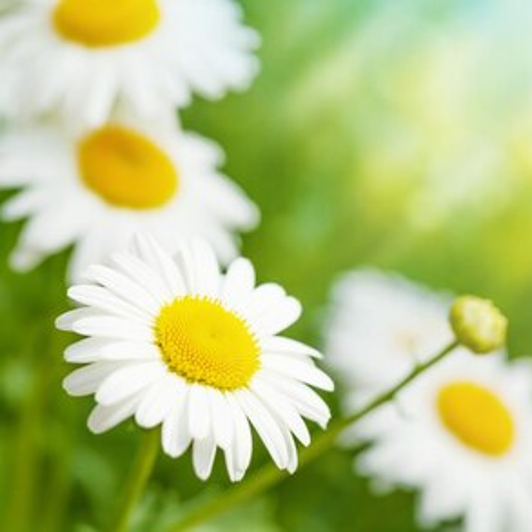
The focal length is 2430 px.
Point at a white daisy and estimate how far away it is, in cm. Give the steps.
Position in the image: (195, 354)
Endpoints: (71, 289), (325, 423)
Size in the image = sqrt((325 - 71)**2 + (423 - 289)**2) = 287 px
True size ~ 4.7 cm
Depth = focal length * true size / size in the image = 2430 * 4.7 / 287 = 39.8 cm
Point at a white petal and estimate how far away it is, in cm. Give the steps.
Position in the image: (109, 351)
Endpoints: (64, 351), (158, 351)
Size in the image = 158 - 64 = 94 px
True size ~ 1.5 cm
Depth = focal length * true size / size in the image = 2430 * 1.5 / 94 = 38.8 cm
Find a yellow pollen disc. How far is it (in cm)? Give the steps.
Position in the image: (206, 344)
Endpoints: (158, 313), (253, 374)
Size in the image = sqrt((253 - 158)**2 + (374 - 313)**2) = 113 px
True size ~ 1.9 cm
Depth = focal length * true size / size in the image = 2430 * 1.9 / 113 = 40.9 cm
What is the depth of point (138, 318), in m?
0.395
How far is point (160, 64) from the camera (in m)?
0.526
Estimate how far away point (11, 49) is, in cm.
51.5
